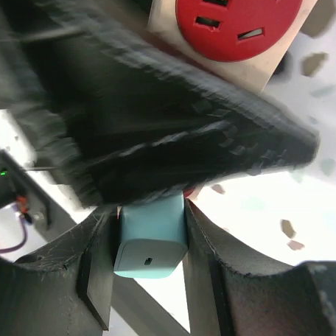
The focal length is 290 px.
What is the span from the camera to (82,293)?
0.072 metres

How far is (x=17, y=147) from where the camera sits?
0.414 metres

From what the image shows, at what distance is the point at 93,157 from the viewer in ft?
0.306

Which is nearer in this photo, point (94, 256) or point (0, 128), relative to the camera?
point (94, 256)

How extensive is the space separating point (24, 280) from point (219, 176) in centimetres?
7.5

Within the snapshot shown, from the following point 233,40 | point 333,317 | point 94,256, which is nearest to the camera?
point 333,317

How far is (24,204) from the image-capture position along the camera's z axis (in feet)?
1.556

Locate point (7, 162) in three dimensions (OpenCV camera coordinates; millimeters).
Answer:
(-257, -9, 449)

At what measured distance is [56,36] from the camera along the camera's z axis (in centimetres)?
6.8

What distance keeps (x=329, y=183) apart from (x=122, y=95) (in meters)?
0.128

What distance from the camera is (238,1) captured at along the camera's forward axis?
0.317ft

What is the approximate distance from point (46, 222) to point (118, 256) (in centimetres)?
37.3

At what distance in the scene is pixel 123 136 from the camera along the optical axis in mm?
92

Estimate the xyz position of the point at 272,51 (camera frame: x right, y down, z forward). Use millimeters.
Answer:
(39, -44, 111)

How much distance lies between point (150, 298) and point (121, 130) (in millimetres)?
307

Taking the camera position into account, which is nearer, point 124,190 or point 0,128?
point 124,190

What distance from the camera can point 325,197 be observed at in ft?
0.533
